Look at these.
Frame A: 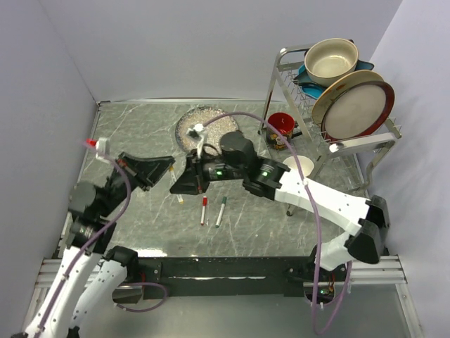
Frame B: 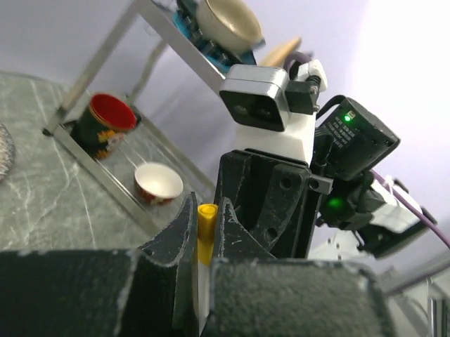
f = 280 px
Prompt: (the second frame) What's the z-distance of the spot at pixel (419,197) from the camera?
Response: 75.1 cm

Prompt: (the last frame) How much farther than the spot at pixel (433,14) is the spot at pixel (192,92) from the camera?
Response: 25.6 cm

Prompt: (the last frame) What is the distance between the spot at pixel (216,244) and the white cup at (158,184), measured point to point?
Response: 60.1 cm

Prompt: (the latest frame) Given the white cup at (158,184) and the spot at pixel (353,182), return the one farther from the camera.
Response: the white cup at (158,184)

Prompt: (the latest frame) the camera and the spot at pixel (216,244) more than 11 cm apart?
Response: no

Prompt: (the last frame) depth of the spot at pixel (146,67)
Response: 74.1 cm

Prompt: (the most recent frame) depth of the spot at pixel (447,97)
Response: 68.9 cm

